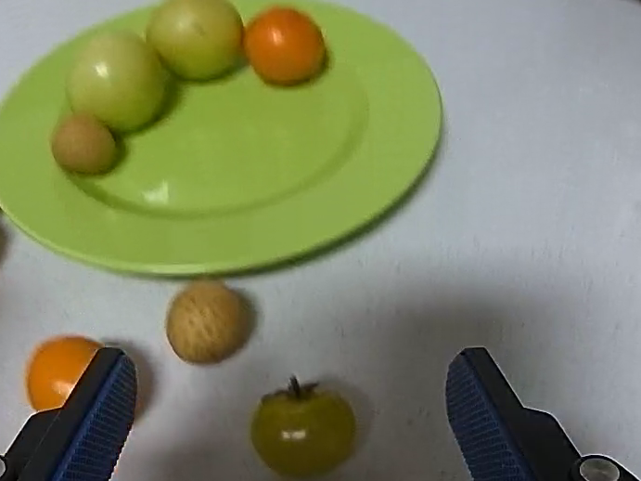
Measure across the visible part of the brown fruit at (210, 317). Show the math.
Actual span ≈ 2.6 cm
Edge pixels: (207, 364), (214, 281)
Span in pixels = √((214 − 207)² + (364 − 281)²) = 83 px
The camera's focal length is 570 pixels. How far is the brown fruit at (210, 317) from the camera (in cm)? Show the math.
Distance = focal length × actual span ÷ span in pixels = 570 × 2.6 ÷ 83 = 17.9 cm
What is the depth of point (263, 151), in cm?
25.6
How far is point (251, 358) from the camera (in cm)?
18.7
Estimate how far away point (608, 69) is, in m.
0.32
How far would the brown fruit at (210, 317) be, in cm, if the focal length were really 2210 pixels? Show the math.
Distance = focal length × actual span ÷ span in pixels = 2210 × 2.6 ÷ 83 = 69.2 cm
